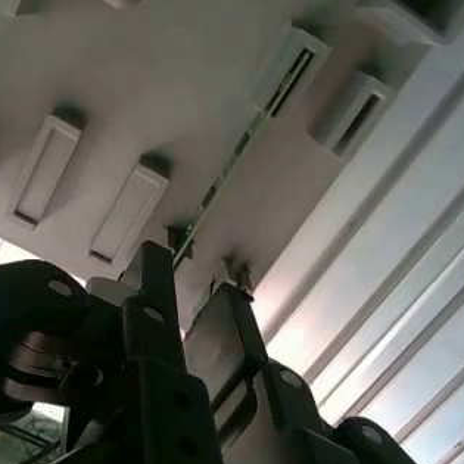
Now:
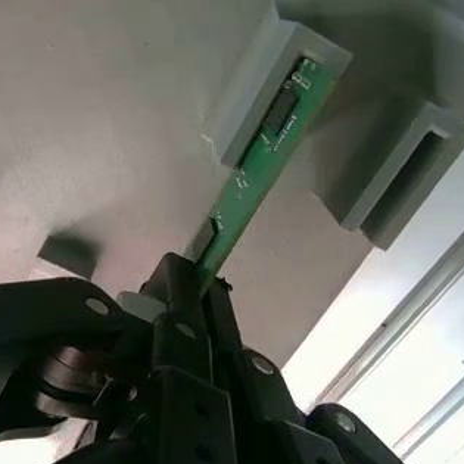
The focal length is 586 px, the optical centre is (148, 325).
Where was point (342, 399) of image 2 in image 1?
[320, 278]
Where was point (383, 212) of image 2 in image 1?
[346, 141]
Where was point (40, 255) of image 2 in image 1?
[135, 167]
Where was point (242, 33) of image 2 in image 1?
[269, 33]
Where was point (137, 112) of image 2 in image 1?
[204, 77]
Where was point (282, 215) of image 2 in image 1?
[286, 146]
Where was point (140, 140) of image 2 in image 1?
[204, 95]
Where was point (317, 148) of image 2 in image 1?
[309, 104]
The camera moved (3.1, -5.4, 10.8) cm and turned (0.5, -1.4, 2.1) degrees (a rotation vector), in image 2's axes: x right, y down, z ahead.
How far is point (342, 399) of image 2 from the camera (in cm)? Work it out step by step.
In image 1: (320, 278)
Lens distortion: small
Corrected for the turn = (320, 278) rotated by (-0.5, 1.4, -2.1) degrees = (334, 276)
Shift in y = 276 − 399 = -123 px
Pixels from centre = 276 − 325 = -49 px
Depth = (focal length × move down − pixels from centre × move ahead) / shift = (586 × (-5.4) − (-49) × 10.8) / (-123) = (-3164.4 − (-529.2)) / (-123) = -2635.2 / (-123) = 21.4 cm
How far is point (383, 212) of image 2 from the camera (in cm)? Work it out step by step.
In image 1: (346, 141)
Lens distortion: small
Corrected for the turn = (346, 141) rotated by (-0.5, 1.4, -2.1) degrees = (355, 138)
Shift in y = 138 − 212 = -74 px
Pixels from centre = 138 − 325 = -187 px
Depth = (focal length × move down − pixels from centre × move ahead) / shift = (586 × (-5.4) − (-187) × 10.8) / (-74) = (-3164.4 − (-2019.6)) / (-74) = -1144.8 / (-74) = 15.5 cm
